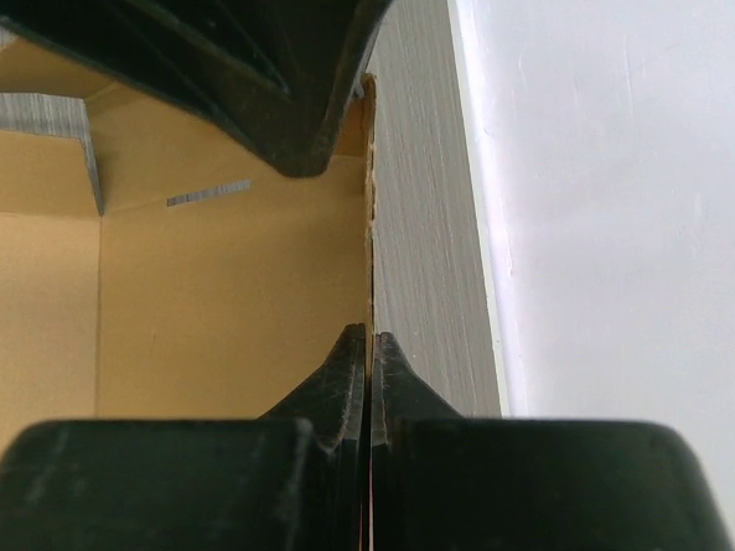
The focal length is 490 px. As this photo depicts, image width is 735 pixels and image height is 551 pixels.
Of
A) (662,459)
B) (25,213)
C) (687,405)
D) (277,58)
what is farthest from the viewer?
(687,405)

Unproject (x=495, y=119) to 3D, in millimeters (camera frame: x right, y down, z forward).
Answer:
(139, -170, 525)

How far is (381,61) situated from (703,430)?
1.392 feet

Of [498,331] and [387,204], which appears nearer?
[387,204]

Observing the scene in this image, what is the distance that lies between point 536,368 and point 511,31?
35.5cm

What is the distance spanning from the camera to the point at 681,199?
39.1 cm

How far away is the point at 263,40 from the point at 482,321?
444 mm

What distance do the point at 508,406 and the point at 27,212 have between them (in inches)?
17.75

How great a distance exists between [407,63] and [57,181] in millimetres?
328

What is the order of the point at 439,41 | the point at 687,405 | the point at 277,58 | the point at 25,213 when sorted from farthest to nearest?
the point at 439,41, the point at 687,405, the point at 25,213, the point at 277,58

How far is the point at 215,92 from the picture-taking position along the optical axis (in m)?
0.103

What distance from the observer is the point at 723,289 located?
1.222 ft

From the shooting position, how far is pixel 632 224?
0.423 meters

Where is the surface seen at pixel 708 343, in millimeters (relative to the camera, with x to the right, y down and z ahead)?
(276, 55, 383)

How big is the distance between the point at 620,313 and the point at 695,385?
0.271ft

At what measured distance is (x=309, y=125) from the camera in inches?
4.17

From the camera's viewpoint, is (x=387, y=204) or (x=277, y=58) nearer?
(x=277, y=58)

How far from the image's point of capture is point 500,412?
0.501 m

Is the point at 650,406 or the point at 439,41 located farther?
the point at 439,41

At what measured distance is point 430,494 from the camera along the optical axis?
0.104 ft

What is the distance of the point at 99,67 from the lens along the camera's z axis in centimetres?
8.8

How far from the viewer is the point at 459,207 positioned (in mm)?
493

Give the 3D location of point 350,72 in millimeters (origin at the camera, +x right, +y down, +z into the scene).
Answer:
(-3, -36, 86)
